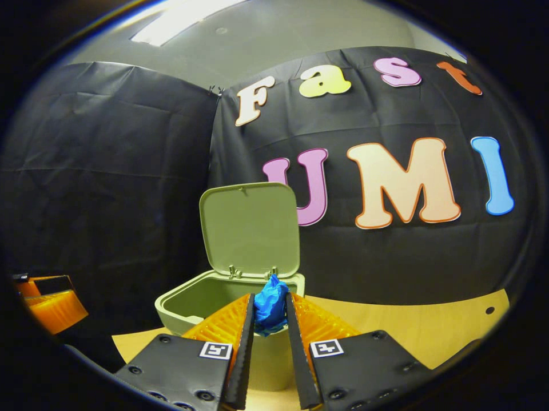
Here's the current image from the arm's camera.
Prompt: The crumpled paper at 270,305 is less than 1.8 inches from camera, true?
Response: No

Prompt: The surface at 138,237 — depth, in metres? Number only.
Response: 0.696

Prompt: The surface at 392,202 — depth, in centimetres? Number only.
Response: 49.2

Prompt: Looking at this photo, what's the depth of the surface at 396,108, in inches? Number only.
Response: 18.2

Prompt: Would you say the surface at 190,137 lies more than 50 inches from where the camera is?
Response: No

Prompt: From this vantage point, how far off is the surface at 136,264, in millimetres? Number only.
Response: 685

